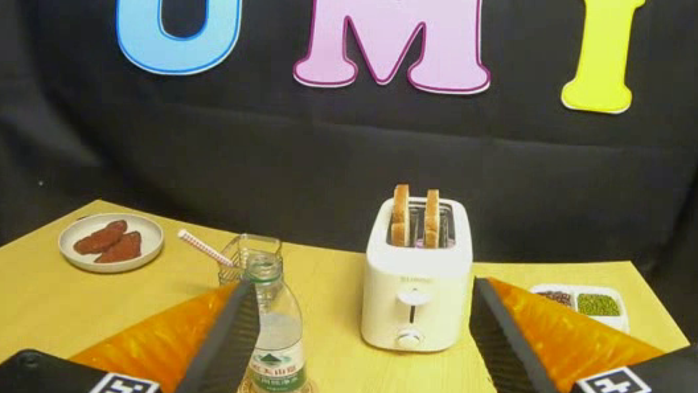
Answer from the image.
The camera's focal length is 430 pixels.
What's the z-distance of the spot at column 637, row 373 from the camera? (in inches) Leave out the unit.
3
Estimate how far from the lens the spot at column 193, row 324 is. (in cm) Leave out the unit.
12
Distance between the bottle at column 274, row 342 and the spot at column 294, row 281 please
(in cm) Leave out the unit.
30
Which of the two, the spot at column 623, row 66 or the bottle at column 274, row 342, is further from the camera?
spot at column 623, row 66
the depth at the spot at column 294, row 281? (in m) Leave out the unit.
0.66
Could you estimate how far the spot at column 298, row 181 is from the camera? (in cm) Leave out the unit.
80
